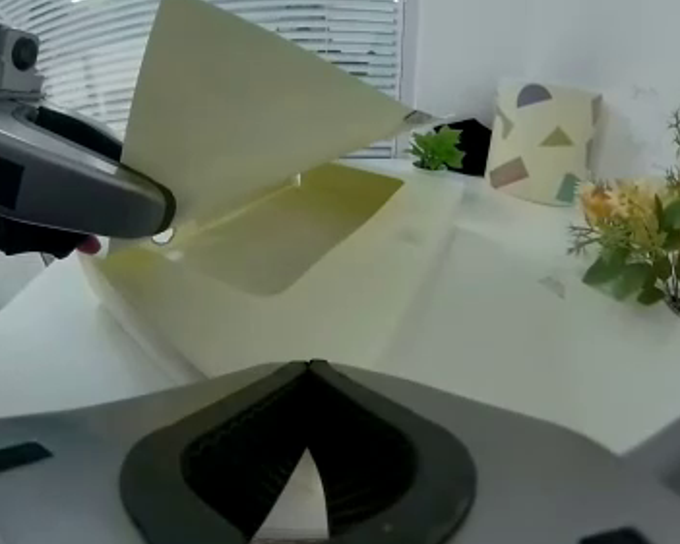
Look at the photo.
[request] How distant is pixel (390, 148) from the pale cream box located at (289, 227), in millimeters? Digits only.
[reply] 395
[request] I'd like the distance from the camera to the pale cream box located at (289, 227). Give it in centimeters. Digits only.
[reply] 31.9
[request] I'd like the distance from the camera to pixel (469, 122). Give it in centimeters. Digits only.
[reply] 54.3
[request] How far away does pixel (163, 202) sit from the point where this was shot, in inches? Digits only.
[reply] 4.0
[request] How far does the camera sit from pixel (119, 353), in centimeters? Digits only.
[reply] 18.1
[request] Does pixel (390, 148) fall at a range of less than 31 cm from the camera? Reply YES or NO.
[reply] NO
